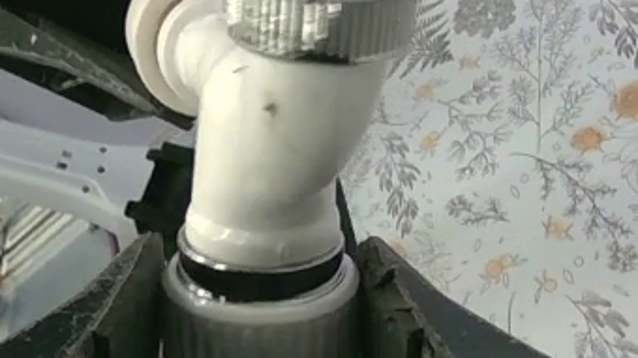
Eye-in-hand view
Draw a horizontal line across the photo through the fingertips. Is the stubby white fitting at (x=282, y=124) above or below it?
Above.
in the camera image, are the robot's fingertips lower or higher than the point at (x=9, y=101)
Lower.
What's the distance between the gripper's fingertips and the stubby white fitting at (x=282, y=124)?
45 mm.
